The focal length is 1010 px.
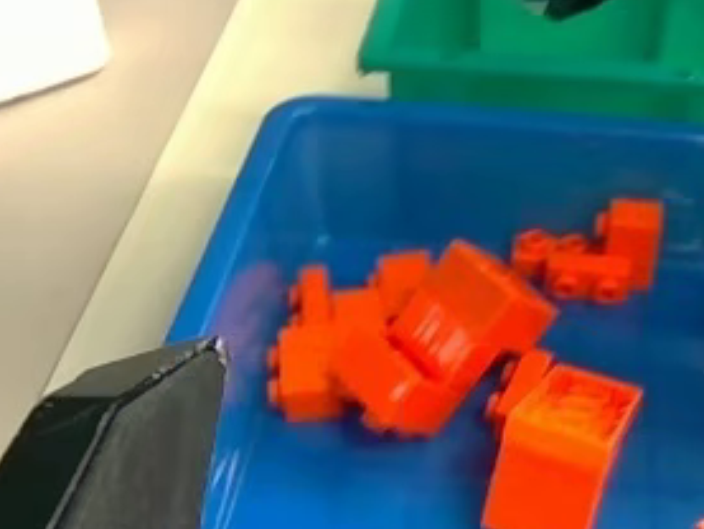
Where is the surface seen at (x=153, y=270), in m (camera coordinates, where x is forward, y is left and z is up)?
(0.380, 0.072, -0.003)

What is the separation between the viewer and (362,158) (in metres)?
0.367

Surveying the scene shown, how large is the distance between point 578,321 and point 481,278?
54mm

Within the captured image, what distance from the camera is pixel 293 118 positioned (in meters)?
0.358

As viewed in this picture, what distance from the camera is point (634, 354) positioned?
1.093 ft

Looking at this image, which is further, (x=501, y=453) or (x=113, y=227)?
(x=113, y=227)

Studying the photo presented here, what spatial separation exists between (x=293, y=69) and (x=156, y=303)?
17.1 centimetres

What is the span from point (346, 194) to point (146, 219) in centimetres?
8.4

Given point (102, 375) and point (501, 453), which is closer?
point (102, 375)

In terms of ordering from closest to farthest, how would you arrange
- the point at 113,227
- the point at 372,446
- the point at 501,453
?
the point at 501,453
the point at 372,446
the point at 113,227

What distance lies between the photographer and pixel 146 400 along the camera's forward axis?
82 mm

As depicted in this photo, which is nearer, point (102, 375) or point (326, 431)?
point (102, 375)

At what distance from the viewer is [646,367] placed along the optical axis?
328mm

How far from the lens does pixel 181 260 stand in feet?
1.258

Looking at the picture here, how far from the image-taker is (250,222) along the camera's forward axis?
319 mm

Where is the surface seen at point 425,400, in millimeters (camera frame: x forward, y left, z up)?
(305, -23, -42)

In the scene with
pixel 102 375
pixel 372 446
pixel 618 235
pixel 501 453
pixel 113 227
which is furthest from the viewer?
pixel 113 227

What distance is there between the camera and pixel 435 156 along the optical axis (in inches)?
14.21

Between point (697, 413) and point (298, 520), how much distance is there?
0.131m

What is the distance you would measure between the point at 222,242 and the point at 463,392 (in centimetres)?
8.7

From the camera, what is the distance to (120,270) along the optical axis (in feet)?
1.252

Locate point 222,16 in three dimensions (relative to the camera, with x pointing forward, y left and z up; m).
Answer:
(0.534, 0.065, 0.127)

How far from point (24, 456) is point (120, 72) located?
1.442ft
